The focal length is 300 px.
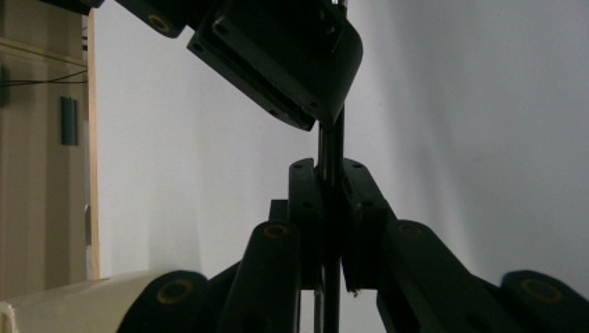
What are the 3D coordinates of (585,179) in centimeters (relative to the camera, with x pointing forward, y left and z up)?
(10.4, -10.1, -0.5)

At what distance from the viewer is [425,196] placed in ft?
0.45

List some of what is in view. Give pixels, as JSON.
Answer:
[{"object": "rod", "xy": [331, 158]}]

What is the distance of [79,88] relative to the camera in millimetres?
1338

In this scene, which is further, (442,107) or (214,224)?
(214,224)

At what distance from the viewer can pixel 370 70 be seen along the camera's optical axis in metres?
0.16

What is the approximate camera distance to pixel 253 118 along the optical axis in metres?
0.21

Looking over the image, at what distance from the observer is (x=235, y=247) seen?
220 millimetres

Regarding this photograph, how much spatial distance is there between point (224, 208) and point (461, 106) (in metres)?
0.17

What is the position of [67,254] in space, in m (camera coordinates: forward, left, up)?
(1.175, 0.892, -0.351)

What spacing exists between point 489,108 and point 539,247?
56mm

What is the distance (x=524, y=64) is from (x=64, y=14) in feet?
5.92

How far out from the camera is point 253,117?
21.2 cm

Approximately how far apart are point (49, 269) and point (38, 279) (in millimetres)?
42

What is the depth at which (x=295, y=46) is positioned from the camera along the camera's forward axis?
6.6 centimetres

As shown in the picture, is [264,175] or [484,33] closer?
[484,33]

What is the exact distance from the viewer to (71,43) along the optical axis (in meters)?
1.34

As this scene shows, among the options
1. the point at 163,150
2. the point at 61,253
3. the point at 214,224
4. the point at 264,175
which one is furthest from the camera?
the point at 61,253
